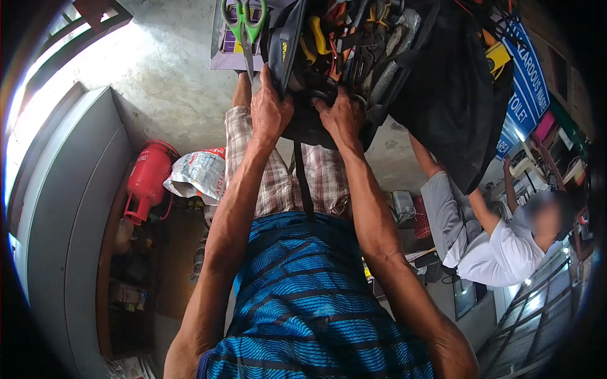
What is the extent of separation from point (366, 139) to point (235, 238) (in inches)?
12.59

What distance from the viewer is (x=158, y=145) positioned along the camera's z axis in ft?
3.488

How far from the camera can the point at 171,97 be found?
84.8 centimetres

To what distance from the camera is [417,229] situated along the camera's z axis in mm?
2120

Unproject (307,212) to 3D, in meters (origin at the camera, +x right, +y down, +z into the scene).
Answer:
(0.006, 0.051, 0.403)

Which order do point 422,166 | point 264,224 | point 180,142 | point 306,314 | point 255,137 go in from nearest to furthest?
point 306,314 → point 255,137 → point 264,224 → point 422,166 → point 180,142

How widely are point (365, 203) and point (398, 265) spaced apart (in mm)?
126

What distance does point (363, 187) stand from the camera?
329 millimetres

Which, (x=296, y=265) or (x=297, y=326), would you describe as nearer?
(x=297, y=326)

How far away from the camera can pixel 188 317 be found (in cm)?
18.8

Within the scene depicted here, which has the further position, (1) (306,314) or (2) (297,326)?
(1) (306,314)

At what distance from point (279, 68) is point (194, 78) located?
812 mm

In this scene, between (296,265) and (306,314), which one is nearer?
(306,314)

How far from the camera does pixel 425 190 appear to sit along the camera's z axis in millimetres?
928

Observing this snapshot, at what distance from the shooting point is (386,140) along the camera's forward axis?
1311 millimetres

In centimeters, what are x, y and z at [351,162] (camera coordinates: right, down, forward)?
(8.4, -4.6, 33.7)

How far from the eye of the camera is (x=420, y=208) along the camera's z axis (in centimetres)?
210.8

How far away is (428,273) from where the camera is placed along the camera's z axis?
6.733 ft

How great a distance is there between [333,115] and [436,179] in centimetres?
83.7

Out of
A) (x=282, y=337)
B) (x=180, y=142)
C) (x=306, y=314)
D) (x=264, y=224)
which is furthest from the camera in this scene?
(x=180, y=142)

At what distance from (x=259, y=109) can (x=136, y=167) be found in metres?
1.168

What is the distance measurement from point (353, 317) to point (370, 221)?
0.600ft

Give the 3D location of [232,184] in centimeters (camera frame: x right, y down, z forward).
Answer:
(-12.3, -0.5, 31.9)
